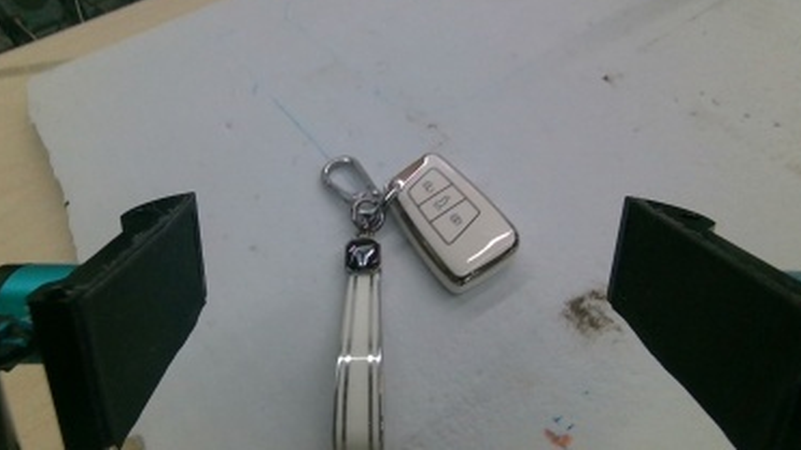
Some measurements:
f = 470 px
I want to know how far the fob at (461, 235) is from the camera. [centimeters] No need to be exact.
21

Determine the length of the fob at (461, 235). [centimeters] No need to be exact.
7

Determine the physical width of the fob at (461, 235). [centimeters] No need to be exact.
4

